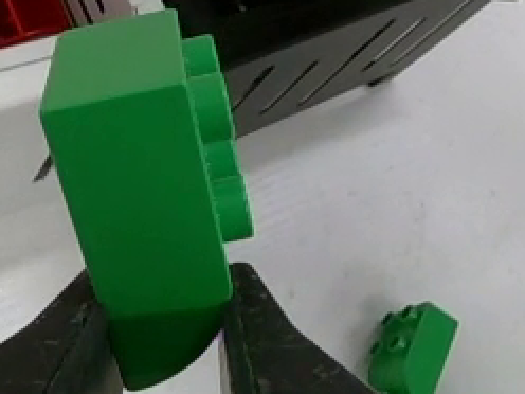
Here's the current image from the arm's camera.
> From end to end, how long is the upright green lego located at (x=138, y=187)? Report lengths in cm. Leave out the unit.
5.1
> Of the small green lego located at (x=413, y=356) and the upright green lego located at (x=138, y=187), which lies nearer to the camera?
upright green lego
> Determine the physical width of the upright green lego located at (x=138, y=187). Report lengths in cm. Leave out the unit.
2.4
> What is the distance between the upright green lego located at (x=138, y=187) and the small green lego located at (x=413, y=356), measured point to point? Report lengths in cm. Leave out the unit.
29.3
